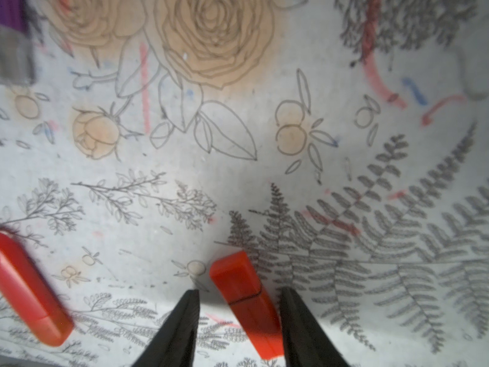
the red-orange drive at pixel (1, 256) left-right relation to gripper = Left
